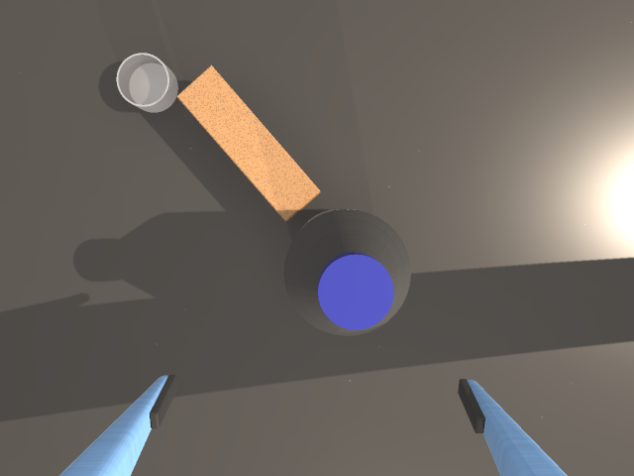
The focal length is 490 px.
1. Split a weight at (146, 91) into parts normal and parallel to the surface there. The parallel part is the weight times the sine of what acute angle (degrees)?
~0°.
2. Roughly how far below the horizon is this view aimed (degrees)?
~86°.
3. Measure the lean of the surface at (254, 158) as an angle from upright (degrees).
~90°.
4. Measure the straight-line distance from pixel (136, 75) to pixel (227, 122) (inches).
~4 inches.
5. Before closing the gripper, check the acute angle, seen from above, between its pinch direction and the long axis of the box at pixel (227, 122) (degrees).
~48°.
